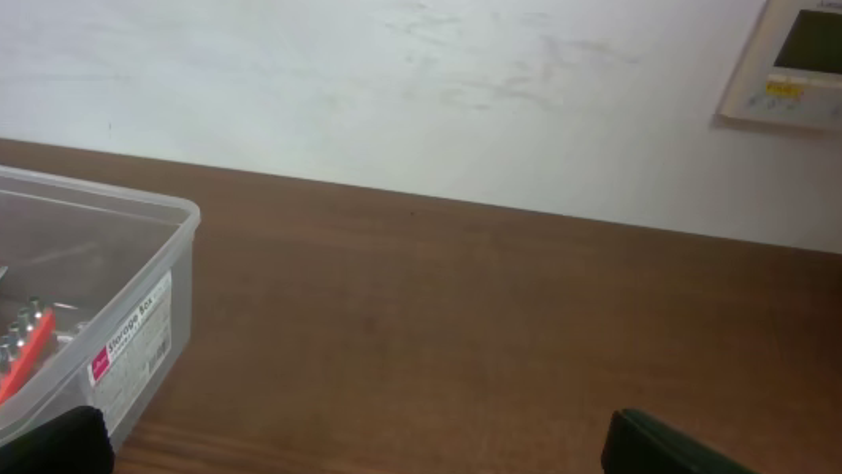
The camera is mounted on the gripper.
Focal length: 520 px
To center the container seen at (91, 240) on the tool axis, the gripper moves 0.18 meters to the left and 0.07 meters down.
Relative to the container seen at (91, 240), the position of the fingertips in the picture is lower.
